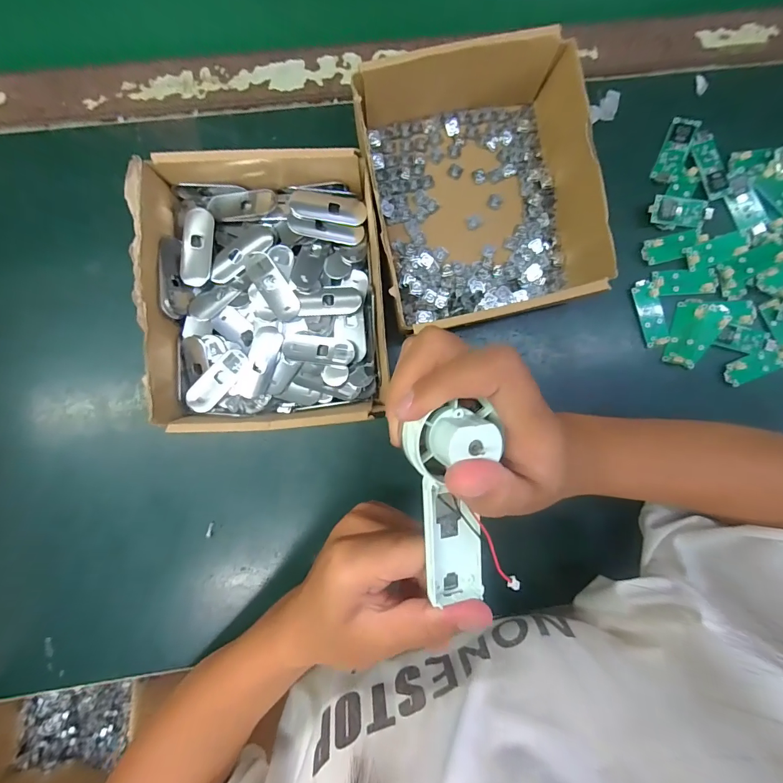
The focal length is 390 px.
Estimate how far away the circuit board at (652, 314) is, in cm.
30.1
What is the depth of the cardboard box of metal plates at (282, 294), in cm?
26.2
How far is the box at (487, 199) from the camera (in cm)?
26.9
